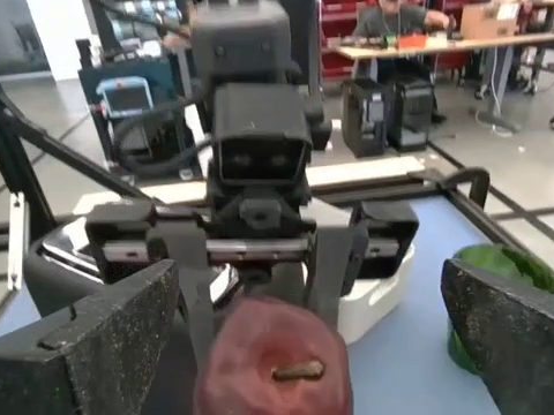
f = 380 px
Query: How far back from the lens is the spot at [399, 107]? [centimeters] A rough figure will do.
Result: 279 cm.
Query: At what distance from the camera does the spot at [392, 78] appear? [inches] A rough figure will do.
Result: Maybe 113 in.
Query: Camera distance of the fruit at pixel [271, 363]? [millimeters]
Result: Somewhere near 131 mm.
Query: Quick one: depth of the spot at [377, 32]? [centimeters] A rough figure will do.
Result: I'd say 292 cm.
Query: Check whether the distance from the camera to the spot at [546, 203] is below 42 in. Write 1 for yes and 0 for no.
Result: 0
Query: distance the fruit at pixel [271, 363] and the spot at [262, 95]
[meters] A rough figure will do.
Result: It comes to 0.13 m.
